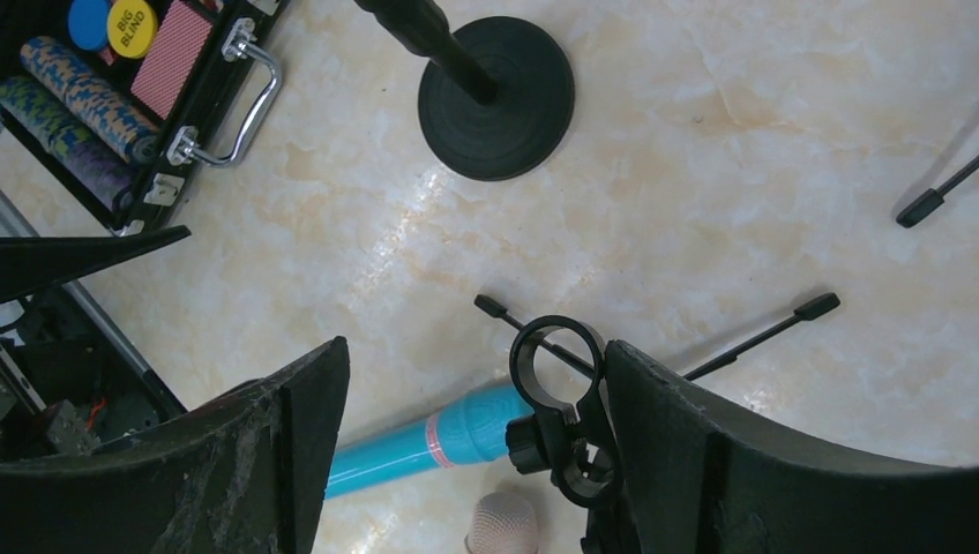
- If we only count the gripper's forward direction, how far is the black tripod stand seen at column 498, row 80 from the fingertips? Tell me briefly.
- 9.2 inches.
